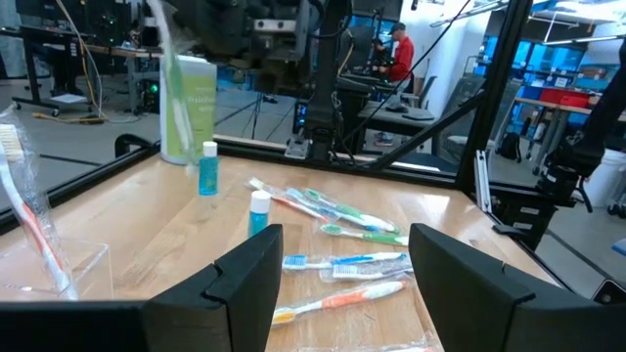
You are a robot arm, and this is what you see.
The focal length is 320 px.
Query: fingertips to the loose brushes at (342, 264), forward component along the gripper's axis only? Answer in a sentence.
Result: In the gripper's forward direction, the gap from the tips to the loose brushes at (342, 264) measures 24.8 centimeters.
